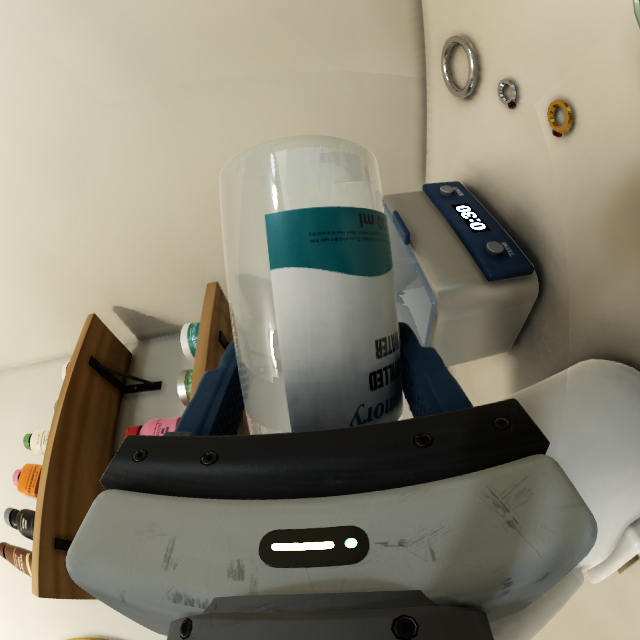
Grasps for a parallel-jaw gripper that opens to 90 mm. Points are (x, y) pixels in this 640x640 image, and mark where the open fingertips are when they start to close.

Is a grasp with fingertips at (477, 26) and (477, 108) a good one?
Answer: No

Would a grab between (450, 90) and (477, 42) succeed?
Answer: Yes

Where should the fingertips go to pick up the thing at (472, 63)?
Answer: [[459, 28], [463, 104]]

